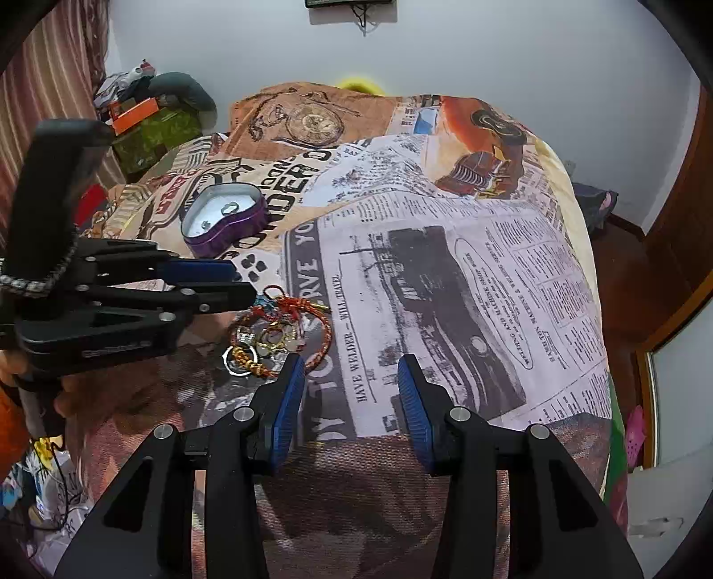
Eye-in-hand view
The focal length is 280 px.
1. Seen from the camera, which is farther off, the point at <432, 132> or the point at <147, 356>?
the point at <432, 132>
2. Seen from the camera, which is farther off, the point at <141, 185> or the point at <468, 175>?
the point at <141, 185>
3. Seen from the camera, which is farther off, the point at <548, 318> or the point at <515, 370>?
the point at <548, 318>
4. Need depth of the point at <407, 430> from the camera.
11.6 cm
